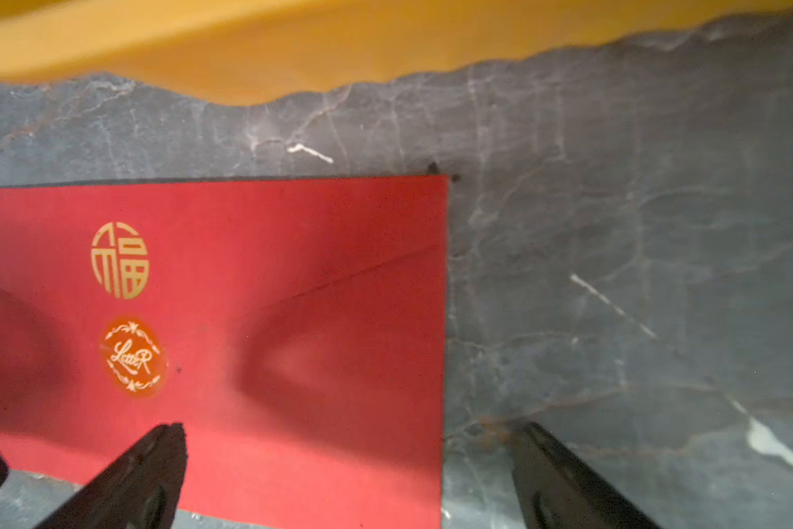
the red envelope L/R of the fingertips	left
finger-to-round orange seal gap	8.5 cm
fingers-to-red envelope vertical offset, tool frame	up by 2.0 cm
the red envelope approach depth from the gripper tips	2.9 cm
